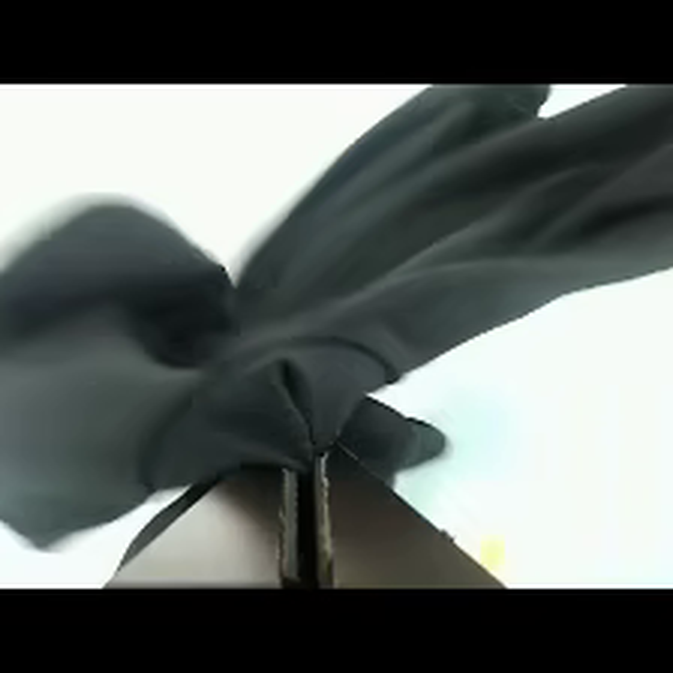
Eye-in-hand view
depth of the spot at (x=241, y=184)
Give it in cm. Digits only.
57.0
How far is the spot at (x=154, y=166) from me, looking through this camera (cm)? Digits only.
54.1
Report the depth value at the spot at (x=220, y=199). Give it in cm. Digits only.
55.8
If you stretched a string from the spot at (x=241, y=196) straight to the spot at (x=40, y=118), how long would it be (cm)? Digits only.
15.4
